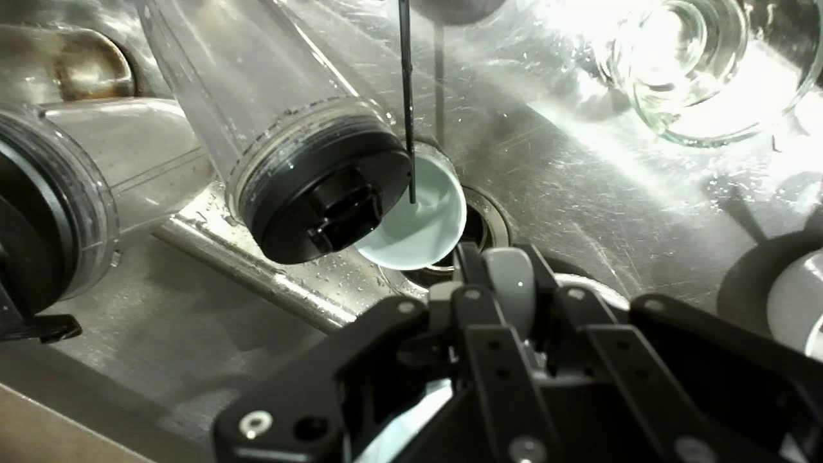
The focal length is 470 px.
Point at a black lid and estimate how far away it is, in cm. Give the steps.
Pixel: (316, 203)
Endpoints: (255, 239), (402, 144)
Size in pixels = sqrt((402 - 255)^2 + (239 - 144)^2) = 175 px
Actual size: about 9.0 cm
Distance = focal length * actual size / size in pixels = 470 * 9.0 / 175 = 24.2 cm
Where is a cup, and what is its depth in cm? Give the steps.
Pixel: (415, 236)
Endpoints: (391, 268), (452, 166)
Size in pixels = sqrt((452 - 391)^2 + (268 - 166)^2) = 119 px
Actual size: about 8.6 cm
Distance = focal length * actual size / size in pixels = 470 * 8.6 / 119 = 34.0 cm
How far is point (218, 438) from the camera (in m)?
0.079
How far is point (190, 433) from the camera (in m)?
0.294
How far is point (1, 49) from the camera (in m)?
0.336
